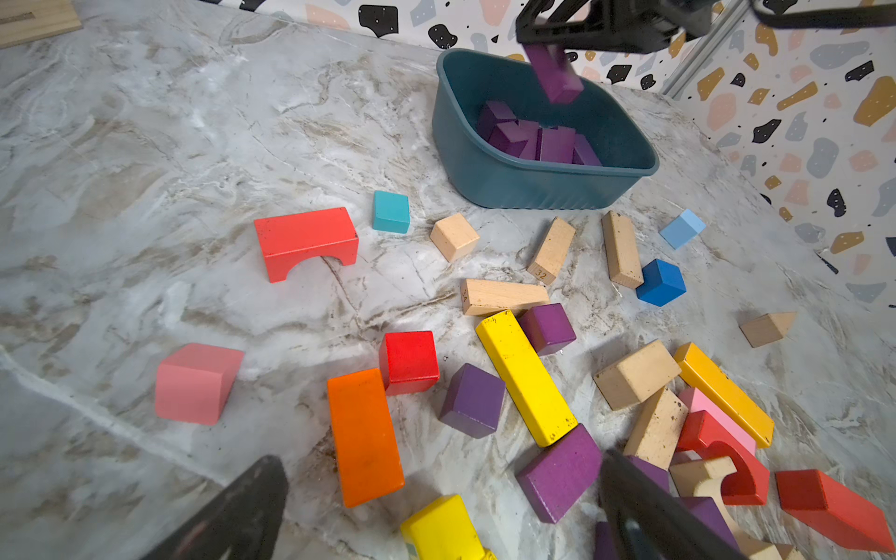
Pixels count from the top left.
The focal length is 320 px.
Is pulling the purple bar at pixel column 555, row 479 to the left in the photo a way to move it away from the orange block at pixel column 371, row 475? No.
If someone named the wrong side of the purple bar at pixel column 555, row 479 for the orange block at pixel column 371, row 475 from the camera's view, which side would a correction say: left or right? Left.
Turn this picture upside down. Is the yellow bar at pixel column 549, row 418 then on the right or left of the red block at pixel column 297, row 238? Left.
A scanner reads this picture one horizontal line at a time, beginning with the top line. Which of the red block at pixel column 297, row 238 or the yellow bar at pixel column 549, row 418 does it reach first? The red block.
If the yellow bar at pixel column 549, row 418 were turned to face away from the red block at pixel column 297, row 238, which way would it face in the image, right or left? Right.
